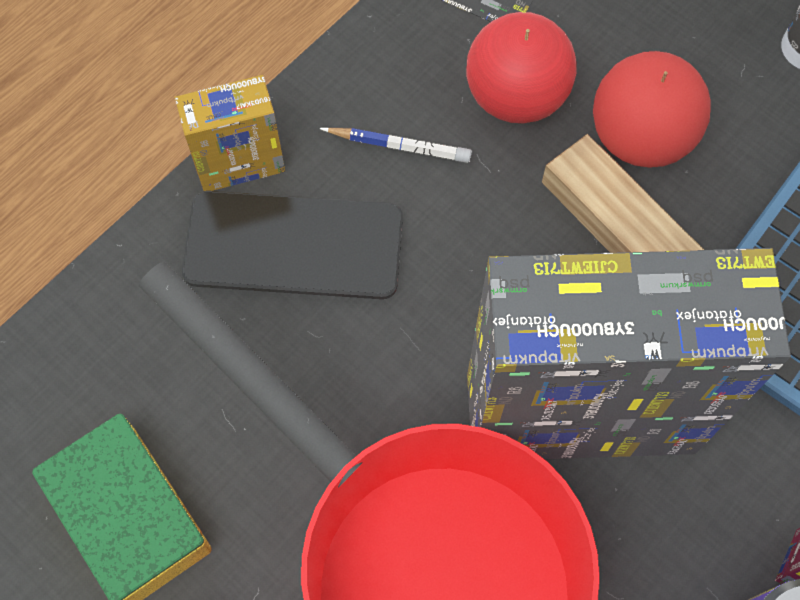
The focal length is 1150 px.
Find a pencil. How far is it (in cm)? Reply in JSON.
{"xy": [403, 143], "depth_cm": 85.4}
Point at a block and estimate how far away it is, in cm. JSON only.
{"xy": [612, 202], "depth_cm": 81.4}
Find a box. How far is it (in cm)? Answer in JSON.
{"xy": [623, 348], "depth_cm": 58.7}
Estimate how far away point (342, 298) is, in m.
0.818
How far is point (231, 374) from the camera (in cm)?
68.6
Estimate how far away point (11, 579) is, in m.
0.745
